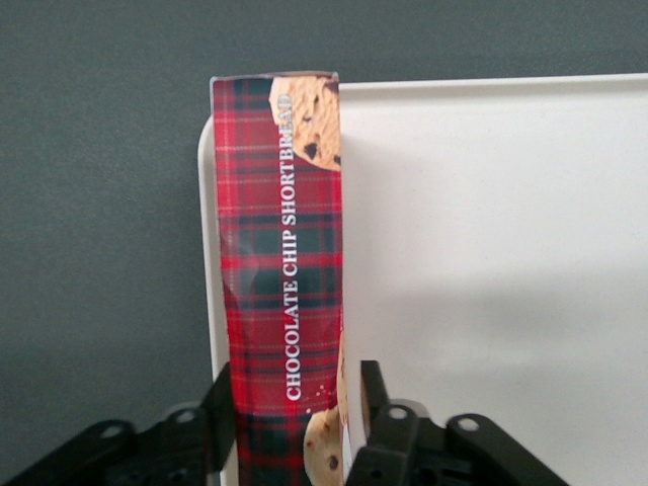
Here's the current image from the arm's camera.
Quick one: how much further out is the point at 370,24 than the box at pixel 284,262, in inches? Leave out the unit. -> 3.4
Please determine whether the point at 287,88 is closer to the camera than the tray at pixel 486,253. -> yes
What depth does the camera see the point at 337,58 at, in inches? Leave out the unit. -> 8.0
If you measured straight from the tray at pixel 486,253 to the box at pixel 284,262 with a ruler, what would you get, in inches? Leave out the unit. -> 5.4
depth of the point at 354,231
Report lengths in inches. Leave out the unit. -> 8.1
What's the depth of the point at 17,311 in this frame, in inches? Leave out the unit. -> 7.9
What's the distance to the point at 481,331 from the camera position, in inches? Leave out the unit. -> 8.3
